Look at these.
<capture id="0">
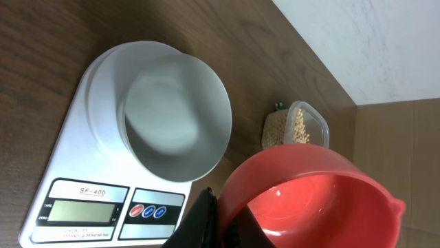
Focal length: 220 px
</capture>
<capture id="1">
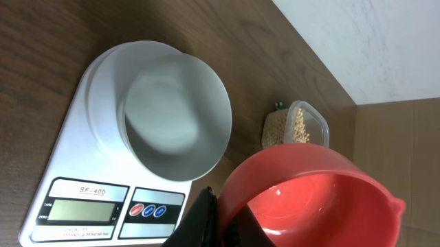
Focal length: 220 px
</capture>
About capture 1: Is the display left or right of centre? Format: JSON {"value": "left"}
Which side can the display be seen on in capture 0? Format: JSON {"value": "left"}
